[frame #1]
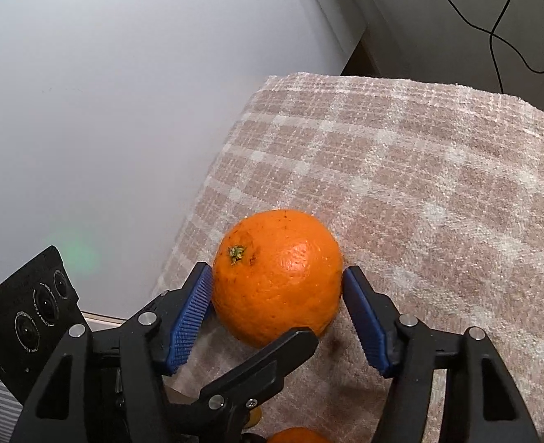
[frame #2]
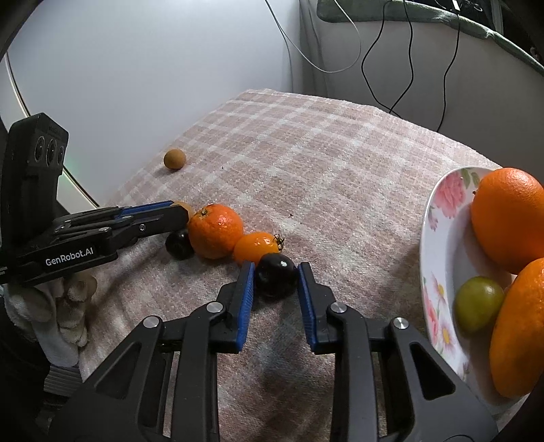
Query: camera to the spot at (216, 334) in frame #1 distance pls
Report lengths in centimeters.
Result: The camera is 18cm from the spot at (216, 334) in frame #1.
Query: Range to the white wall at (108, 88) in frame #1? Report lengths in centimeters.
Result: I'd say 17cm.
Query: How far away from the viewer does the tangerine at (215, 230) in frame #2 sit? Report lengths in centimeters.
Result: Somewhere near 13cm.
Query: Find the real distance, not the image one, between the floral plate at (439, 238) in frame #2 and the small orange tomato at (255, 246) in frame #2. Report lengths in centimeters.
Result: Just about 11cm.
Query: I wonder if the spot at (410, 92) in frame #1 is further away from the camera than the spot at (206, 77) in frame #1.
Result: No
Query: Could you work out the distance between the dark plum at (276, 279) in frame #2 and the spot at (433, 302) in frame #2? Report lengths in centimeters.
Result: Estimated: 8cm.
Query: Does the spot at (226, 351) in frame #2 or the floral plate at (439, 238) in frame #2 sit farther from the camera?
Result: Probably the floral plate at (439, 238) in frame #2.
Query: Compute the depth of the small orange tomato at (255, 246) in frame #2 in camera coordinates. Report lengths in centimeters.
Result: The camera is 13cm from the small orange tomato at (255, 246) in frame #2.
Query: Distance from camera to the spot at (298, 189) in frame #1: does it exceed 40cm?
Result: No
